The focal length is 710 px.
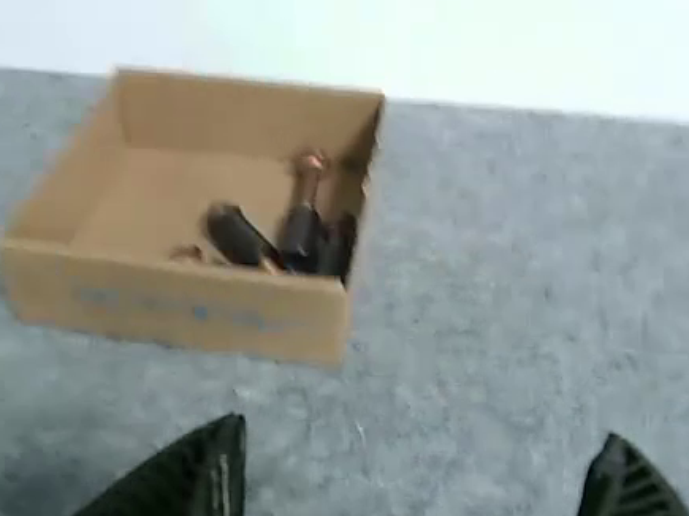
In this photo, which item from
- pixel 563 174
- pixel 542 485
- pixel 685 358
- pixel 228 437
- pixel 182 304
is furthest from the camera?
pixel 563 174

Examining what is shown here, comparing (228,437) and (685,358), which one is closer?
(228,437)

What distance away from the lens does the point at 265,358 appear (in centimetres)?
31.7

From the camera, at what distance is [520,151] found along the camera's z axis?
0.44 meters

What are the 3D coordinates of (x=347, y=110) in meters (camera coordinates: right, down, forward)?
(0.001, -0.081, 0.397)

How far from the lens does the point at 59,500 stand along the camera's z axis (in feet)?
0.85

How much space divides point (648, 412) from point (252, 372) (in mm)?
168

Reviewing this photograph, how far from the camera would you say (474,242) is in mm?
381

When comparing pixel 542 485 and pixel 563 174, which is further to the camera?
pixel 563 174

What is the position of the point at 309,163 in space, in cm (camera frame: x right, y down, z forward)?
(-2.0, -5.2, 40.1)

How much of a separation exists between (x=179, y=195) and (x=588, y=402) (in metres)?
0.24

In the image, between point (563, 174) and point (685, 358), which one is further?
point (563, 174)

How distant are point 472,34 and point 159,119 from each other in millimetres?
197

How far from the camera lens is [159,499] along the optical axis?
9.9 centimetres

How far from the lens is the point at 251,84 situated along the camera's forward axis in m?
0.39

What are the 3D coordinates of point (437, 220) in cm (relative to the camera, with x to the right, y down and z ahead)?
(5.1, -2.0, 39.4)

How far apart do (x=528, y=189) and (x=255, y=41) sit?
19.9cm

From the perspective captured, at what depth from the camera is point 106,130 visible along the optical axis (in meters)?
0.40

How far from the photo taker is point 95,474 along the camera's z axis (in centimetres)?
27.0

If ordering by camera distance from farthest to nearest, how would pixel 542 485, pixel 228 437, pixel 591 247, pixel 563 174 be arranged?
1. pixel 563 174
2. pixel 591 247
3. pixel 542 485
4. pixel 228 437

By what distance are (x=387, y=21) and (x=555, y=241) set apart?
17.6 centimetres

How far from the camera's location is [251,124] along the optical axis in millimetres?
411

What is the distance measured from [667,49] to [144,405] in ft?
1.20
